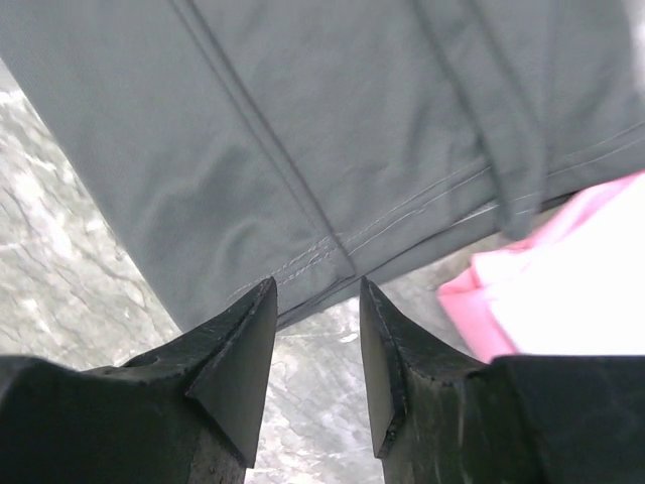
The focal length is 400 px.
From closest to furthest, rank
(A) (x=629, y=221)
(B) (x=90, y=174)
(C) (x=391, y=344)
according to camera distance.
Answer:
(C) (x=391, y=344), (A) (x=629, y=221), (B) (x=90, y=174)

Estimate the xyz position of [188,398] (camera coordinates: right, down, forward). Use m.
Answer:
(-0.022, 0.024, 0.061)

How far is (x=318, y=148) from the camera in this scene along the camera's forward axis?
0.645 ft

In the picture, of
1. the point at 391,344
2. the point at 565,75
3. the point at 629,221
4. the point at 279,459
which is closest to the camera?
the point at 391,344

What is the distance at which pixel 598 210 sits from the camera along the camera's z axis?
17.5 cm

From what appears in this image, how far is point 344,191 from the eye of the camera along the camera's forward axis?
0.20m

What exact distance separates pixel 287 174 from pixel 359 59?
6.4 centimetres

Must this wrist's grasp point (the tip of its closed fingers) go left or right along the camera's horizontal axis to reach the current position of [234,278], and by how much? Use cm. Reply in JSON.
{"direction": "left", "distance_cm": 4.7}

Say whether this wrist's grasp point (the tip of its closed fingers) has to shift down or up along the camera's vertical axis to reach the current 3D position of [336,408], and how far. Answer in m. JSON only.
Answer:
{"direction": "down", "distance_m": 0.079}

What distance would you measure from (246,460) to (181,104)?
165 millimetres

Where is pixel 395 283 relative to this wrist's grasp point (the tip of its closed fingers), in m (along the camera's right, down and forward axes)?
(0.040, 0.005, 0.061)

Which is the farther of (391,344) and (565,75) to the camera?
(565,75)

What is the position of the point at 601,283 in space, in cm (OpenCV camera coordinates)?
(10.7, 1.7, 15.5)

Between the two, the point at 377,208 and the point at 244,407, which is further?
the point at 377,208

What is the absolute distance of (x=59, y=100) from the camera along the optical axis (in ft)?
0.65

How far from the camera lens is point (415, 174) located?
0.20 meters

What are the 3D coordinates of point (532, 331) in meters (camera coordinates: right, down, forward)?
(0.083, 0.038, 0.163)

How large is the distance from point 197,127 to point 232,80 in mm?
29

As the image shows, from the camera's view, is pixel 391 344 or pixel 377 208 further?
pixel 377 208

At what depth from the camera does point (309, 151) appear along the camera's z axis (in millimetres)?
197

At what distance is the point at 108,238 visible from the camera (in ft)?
0.70

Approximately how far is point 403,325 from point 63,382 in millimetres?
75

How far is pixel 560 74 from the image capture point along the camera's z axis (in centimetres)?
18.3

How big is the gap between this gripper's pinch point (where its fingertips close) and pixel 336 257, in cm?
6.0

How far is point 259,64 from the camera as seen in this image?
0.19 meters

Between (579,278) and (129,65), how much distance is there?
0.740 feet

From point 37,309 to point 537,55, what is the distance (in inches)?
11.36
